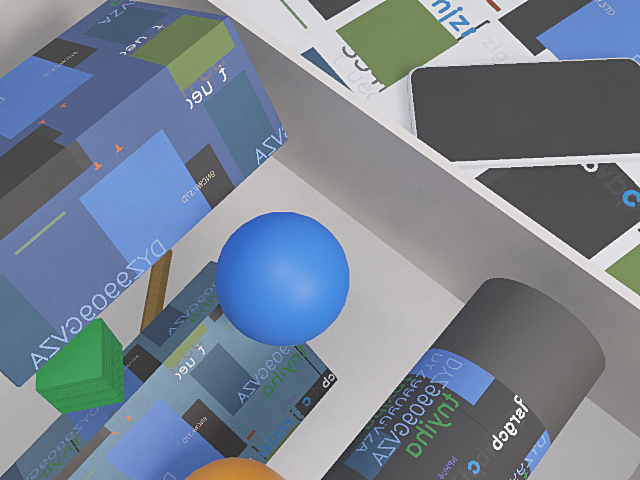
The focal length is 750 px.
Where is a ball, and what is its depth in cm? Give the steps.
Pixel: (282, 278)
Endpoints: (215, 279), (349, 279)
Apparent span = 349 - 215 = 134 px
Physical span: about 5.4 cm
Distance from the camera = focal length * physical span / apparent span = 750 * 5.4 / 134 = 30.2 cm
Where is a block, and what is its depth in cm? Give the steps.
Pixel: (84, 371)
Endpoints: (56, 408), (122, 347)
Apparent span = sqrt((122 - 56)^2 + (408 - 347)^2) = 90 px
Physical span: about 3.6 cm
Distance from the camera = focal length * physical span / apparent span = 750 * 3.6 / 90 = 30.0 cm
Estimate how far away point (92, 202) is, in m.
0.288
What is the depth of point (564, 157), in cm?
44.8
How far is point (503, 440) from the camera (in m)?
0.269
